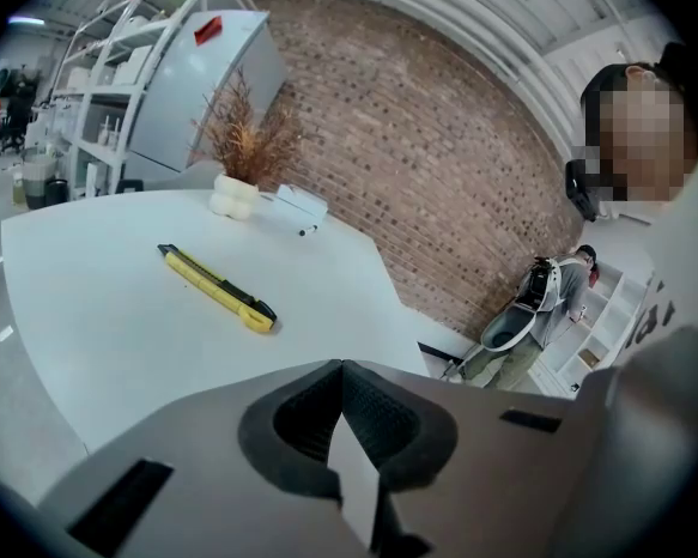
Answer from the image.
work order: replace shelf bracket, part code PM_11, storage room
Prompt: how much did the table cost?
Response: i can't tell the price of the table from a photo.

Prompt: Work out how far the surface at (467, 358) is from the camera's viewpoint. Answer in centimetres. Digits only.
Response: 182.7

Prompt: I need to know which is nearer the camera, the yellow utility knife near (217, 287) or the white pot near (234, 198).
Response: yellow utility knife

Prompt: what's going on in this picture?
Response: a gripper is held near a white table with a cutter and a potted dried plant on it, with people and shelves in a room with a brick wall behind.

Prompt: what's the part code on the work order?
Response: it's PM_11.

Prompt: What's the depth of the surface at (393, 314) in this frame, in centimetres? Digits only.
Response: 37.8

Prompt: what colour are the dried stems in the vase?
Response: they're a reddish brown.

